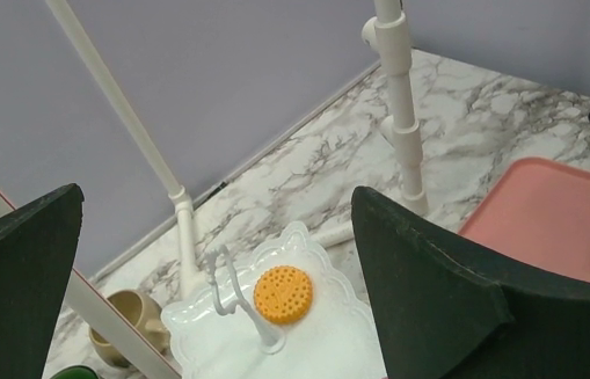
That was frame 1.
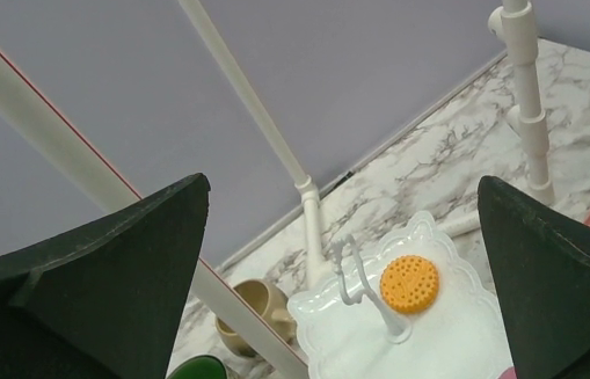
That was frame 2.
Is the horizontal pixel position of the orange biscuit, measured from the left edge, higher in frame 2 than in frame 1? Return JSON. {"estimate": "yes"}
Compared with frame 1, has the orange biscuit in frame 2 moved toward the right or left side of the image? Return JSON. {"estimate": "right"}
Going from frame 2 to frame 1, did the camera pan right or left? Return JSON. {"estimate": "right"}
